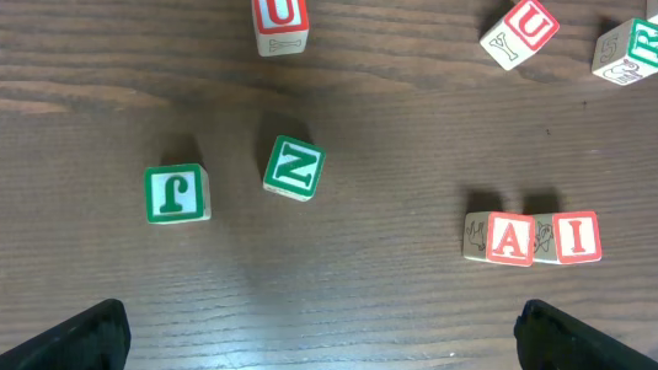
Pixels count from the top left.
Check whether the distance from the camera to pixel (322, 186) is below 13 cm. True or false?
false

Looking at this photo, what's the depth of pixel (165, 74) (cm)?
about 24.9 cm

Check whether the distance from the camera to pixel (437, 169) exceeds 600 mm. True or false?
false

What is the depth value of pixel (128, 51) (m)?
about 0.247 m

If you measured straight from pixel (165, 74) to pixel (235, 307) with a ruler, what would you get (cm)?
about 15.2 cm

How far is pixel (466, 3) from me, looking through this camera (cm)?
about 28.7 cm

